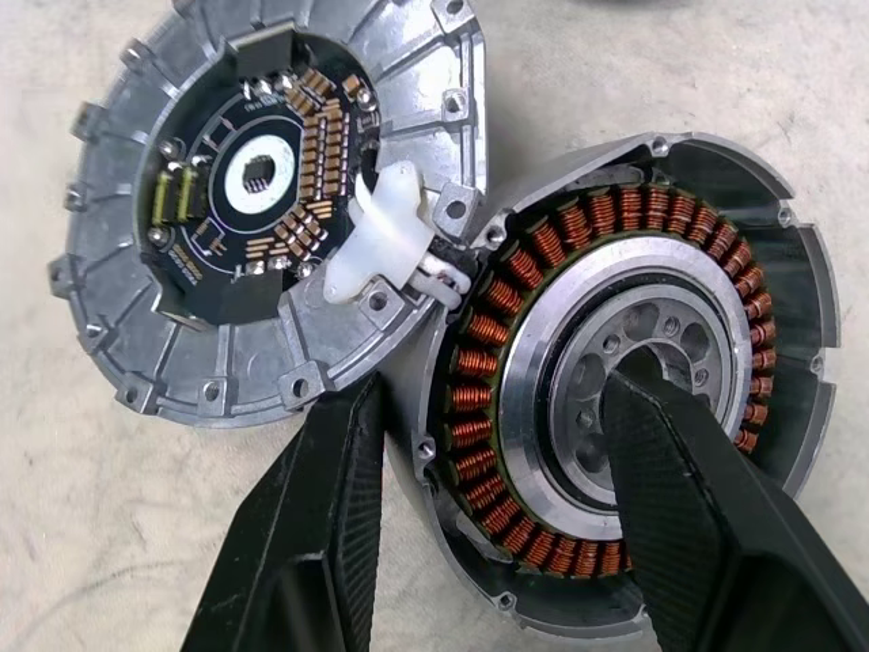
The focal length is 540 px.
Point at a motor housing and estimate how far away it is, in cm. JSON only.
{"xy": [546, 356], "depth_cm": 9.3}
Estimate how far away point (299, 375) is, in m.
0.086
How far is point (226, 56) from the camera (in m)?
0.106
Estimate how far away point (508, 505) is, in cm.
9.8
